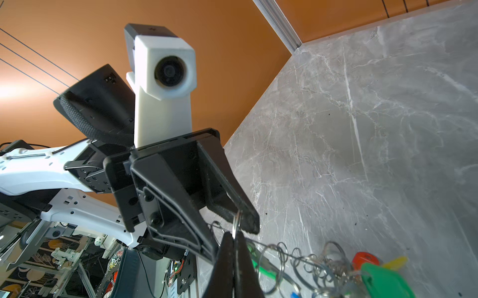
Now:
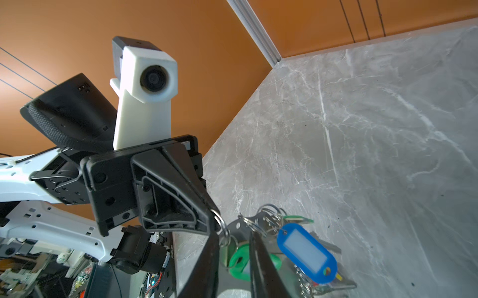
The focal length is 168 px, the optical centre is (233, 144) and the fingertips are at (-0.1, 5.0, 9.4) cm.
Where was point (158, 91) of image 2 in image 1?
[175, 85]
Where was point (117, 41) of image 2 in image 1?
[128, 30]
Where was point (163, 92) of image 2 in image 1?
[180, 85]
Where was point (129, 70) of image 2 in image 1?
[142, 65]
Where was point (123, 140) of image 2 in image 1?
[143, 137]
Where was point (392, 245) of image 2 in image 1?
[434, 248]
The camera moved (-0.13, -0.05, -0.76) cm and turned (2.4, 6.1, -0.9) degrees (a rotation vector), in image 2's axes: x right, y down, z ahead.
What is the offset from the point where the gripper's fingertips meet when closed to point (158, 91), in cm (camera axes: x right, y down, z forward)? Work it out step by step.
Match in image 1: (175, 85)
Lens distortion: small
Without the rotation = (175, 85) rotated by (-2.4, -6.1, 0.9) degrees = (156, 89)
Parallax in x = 156 - 158 = -2 px, too small to triangulate
Depth ≈ 12.9 cm
Right of the camera ≈ -5.8 cm
Down from the camera ≈ -3.8 cm
From the fingertips = (right, down, depth) - fingertips = (-5.8, -3.8, 12.9) - (-0.1, 5.0, 9.4) = (-5.7, -8.8, 3.5) cm
Between the fingers? no
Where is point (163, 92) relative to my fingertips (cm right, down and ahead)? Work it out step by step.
Match in image 1: (180, 85)
Lens distortion: small
Without the rotation = (180, 85) rotated by (-2.4, -6.1, 0.9) degrees = (161, 90)
Parallax in x = 161 - 163 = -2 px, too small to triangulate
Depth ≈ 13.1 cm
Right of the camera ≈ -5.5 cm
Down from the camera ≈ -3.8 cm
From the fingertips = (right, down, depth) - fingertips = (-5.5, -3.8, 13.1) - (-0.1, 5.0, 9.4) = (-5.4, -8.8, 3.7) cm
Between the fingers? no
